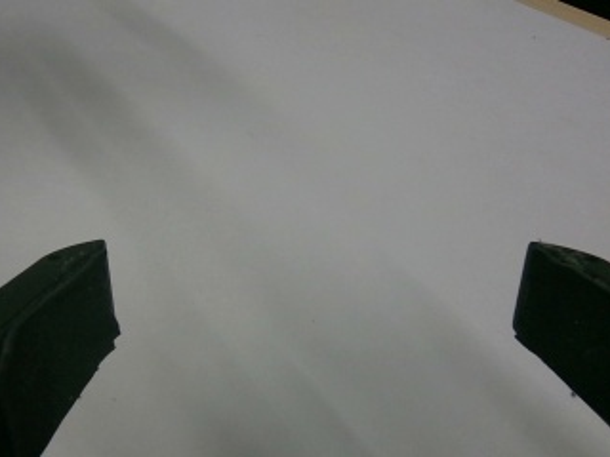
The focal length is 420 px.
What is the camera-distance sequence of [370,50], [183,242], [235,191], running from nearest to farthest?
[183,242], [235,191], [370,50]

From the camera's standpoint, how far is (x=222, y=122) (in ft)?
0.743

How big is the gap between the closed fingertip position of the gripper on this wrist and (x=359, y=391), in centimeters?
6.1

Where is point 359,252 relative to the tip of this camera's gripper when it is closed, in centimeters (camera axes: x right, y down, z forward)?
(2.2, 0.4, 6.8)

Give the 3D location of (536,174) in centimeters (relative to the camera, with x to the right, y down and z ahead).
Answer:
(12.2, -2.9, 22.7)

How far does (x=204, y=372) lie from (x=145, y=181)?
9.8 centimetres

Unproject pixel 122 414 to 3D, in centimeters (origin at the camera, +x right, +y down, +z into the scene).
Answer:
(-5.9, 6.0, 12.9)

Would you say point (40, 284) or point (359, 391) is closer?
point (40, 284)

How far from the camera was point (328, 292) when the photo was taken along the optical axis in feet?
0.547

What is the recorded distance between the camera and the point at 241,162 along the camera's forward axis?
0.208 meters

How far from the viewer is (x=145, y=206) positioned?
0.183 metres

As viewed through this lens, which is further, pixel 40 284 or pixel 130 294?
pixel 130 294

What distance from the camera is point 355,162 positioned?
21.7 cm

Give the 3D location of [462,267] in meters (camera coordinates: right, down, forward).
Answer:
(0.067, 0.017, 0.182)

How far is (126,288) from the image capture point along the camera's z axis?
0.514 feet

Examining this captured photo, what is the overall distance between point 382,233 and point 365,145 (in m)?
0.060

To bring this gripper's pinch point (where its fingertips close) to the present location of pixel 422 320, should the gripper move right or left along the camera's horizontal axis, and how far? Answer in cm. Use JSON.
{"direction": "right", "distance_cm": 4.4}

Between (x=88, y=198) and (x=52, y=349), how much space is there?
138 millimetres

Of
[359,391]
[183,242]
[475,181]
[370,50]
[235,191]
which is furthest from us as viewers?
[370,50]

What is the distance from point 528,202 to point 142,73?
230mm

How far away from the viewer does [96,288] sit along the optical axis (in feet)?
0.246

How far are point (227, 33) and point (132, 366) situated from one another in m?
0.239

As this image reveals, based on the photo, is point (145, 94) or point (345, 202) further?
point (145, 94)

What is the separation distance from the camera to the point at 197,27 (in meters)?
0.290

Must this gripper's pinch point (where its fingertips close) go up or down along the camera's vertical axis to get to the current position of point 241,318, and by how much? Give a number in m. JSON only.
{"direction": "down", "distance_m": 0.028}

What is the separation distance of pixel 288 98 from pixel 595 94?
20.4 cm

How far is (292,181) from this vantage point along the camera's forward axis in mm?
203
